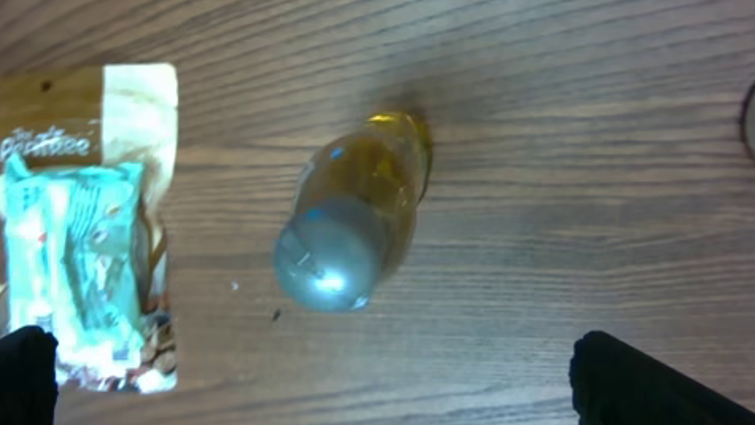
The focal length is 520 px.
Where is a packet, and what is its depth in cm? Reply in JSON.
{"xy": [56, 137], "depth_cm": 30.4}
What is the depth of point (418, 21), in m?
0.282
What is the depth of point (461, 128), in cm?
28.7
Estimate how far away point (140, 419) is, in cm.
38.4
